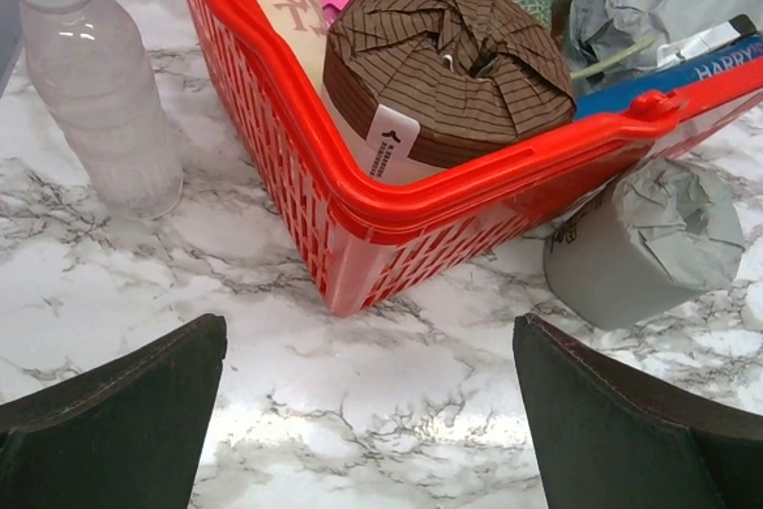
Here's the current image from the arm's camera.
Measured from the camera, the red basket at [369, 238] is 18.5 centimeters away.
